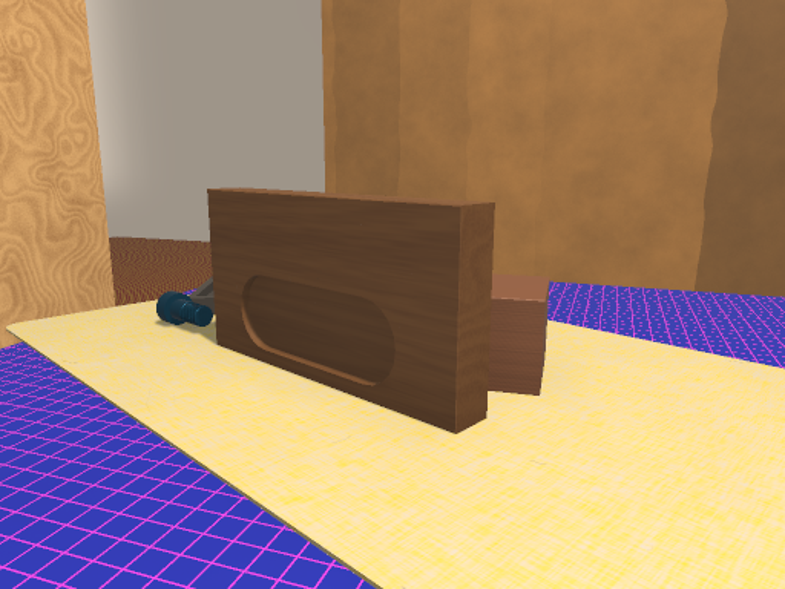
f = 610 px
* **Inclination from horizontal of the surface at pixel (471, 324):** 90 deg
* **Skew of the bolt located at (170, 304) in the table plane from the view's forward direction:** 49 deg
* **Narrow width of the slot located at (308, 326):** 0.05 meters
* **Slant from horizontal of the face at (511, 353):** 90 deg
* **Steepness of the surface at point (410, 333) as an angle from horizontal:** 90 deg
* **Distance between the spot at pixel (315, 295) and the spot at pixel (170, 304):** 0.17 meters
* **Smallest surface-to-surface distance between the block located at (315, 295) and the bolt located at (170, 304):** 0.03 meters
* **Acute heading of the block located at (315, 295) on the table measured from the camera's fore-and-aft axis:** 47 deg
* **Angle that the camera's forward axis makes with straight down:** 77 deg
